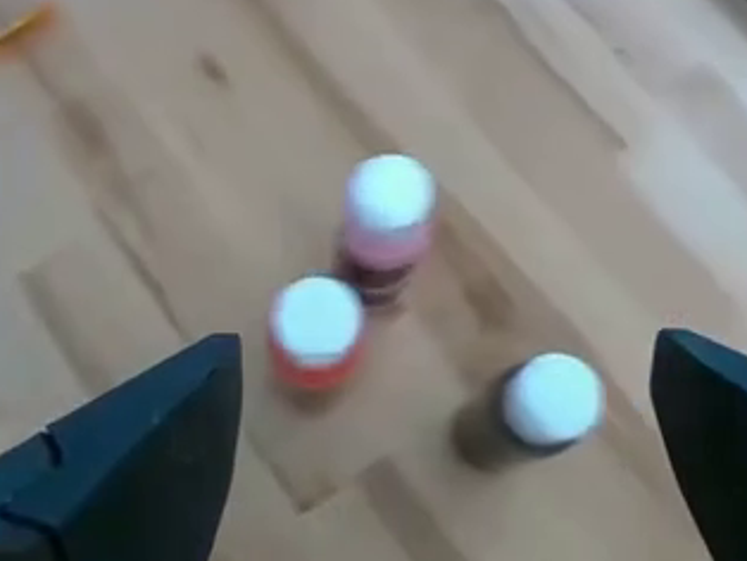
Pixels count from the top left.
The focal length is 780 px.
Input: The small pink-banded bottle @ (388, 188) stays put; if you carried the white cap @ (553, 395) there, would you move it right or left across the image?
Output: left
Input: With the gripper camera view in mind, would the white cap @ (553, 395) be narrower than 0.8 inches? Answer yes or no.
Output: no
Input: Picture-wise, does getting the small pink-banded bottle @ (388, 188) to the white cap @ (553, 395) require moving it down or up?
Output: down
